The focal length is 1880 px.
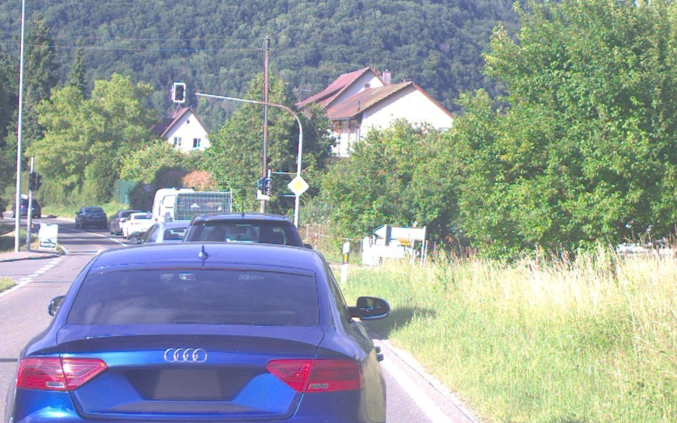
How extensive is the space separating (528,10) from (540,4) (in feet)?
0.99

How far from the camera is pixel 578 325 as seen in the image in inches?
903

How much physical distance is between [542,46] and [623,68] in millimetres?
2177

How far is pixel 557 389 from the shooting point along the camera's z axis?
14744 mm

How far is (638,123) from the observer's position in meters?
35.9

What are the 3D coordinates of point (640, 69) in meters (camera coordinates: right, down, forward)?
(5.62, -2.62, 35.01)

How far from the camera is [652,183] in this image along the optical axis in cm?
3499

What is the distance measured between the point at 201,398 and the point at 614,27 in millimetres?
28686

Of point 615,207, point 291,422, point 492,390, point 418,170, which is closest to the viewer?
point 291,422

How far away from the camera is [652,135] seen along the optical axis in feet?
116

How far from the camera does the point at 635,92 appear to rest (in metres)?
35.0

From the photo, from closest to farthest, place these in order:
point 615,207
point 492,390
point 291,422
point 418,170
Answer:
1. point 291,422
2. point 492,390
3. point 615,207
4. point 418,170

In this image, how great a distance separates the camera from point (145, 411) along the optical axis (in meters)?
8.16

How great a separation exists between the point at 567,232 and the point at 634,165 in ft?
6.07

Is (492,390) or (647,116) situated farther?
(647,116)

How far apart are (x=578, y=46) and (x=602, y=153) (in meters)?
2.40

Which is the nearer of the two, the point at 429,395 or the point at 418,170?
the point at 429,395

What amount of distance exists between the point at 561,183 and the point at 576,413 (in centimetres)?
2261

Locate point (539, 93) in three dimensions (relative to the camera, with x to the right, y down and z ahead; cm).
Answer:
(393, -228, 3688)

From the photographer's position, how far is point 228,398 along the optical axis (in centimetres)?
820

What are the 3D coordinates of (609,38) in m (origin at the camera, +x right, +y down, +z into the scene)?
(5.04, -3.18, 34.97)

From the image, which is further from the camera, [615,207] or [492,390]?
[615,207]

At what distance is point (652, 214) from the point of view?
36.0 metres
